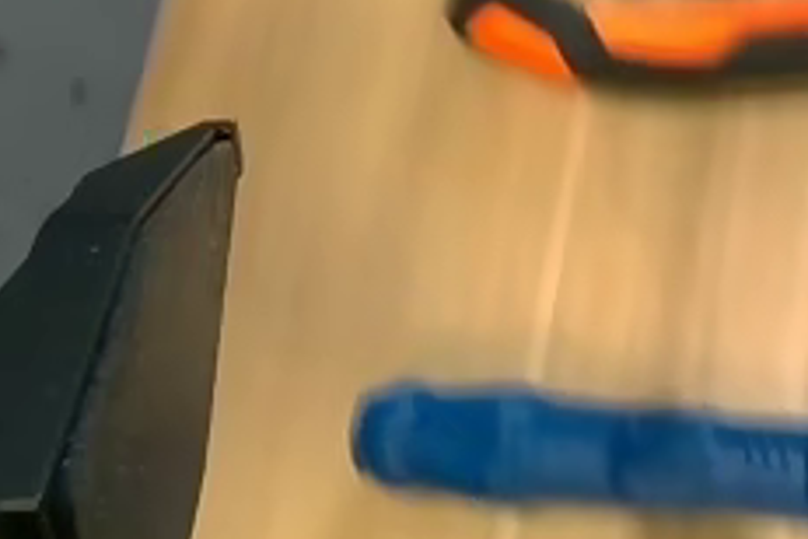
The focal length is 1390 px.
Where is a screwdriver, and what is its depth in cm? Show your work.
Position in the image: (603, 463)
Endpoints: (719, 513), (727, 419)
Size in pixels = sqrt((727 - 719)^2 + (513 - 419)^2) = 94 px
True size ≈ 1.5 cm
Depth = focal length * true size / size in pixels = 1390 * 1.5 / 94 = 22.2 cm
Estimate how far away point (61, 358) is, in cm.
9.1
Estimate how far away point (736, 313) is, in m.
0.233
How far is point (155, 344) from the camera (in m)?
0.102
